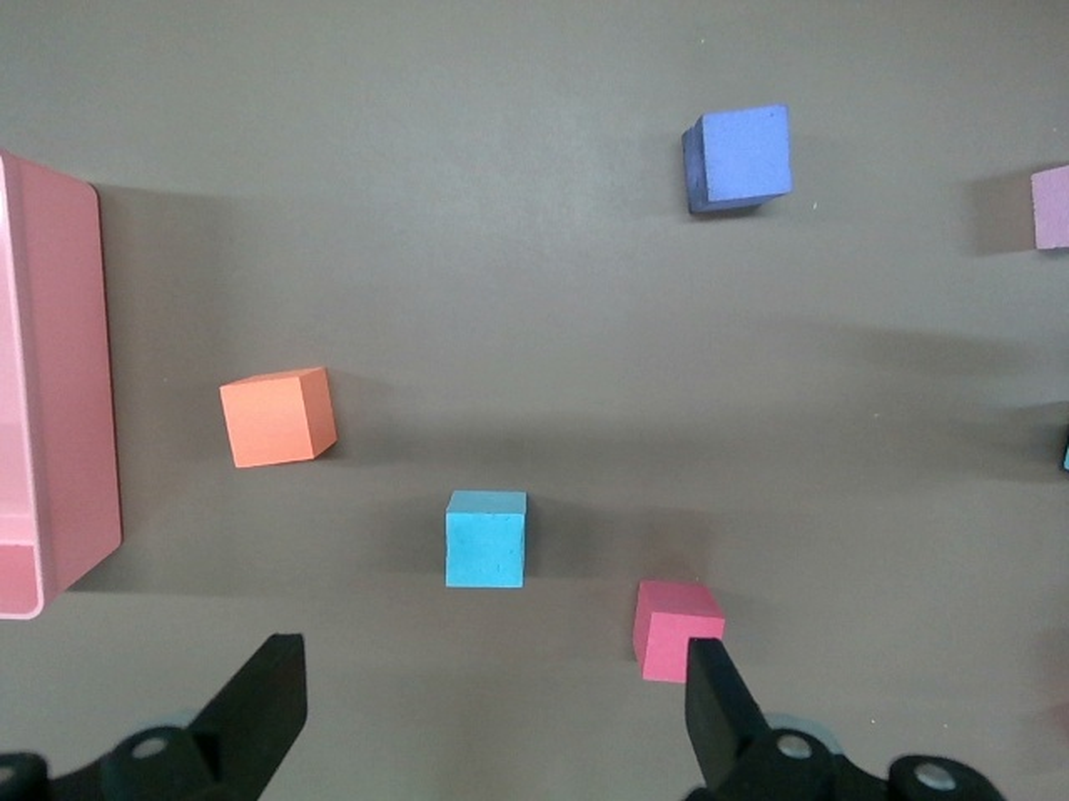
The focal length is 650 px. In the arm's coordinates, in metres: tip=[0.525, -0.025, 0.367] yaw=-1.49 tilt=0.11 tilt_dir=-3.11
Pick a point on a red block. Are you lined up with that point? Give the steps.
Red block: at (677, 613)
Where the gripper would land: (529, 393)
Offset right in the image ≈ 0.113 m
Offset up in the image ≈ -0.168 m
Image right, in the arm's axes = (cos(yaw), sin(yaw)) = (cos(-1.49), sin(-1.49)) = (0.081, -0.997)
Image up, in the arm's axes = (-sin(yaw), cos(yaw)) = (0.997, 0.081)
Move = offset right · image right + offset up · image up = 0.113 · (0.081, -0.997) + (-0.168) · (0.997, 0.081) = (-0.158, -0.126) m
Target = tip + move = (0.525, -0.025) + (-0.158, -0.126) = (0.367, -0.151) m
Distance to move = √((-0.158)² + (-0.126)²) = 0.202 m
Lined up (within 0.02 m)? 0.202 ≥ 0.02, so no
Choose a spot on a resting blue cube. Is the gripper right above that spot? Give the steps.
Resting blue cube: at (737, 151)
Where the gripper would land: (529, 393)
Offset right in the image ≈ 0.150 m
Offset up in the image ≈ 0.175 m
Image right, in the arm's axes = (cos(yaw), sin(yaw)) = (cos(-1.49), sin(-1.49)) = (0.081, -0.997)
Image up, in the arm's axes = (-sin(yaw), cos(yaw)) = (0.997, 0.081)
Move = offset right · image right + offset up · image up = 0.150 · (0.081, -0.997) + 0.175 · (0.997, 0.081) = (0.187, -0.135) m
Target = tip + move = (0.525, -0.025) + (0.187, -0.135) = (0.712, -0.160) m
Distance to move = √(0.187² + (-0.135)²) = 0.231 m
Lined up (within 0.02 m)? 0.231 ≥ 0.02, so no
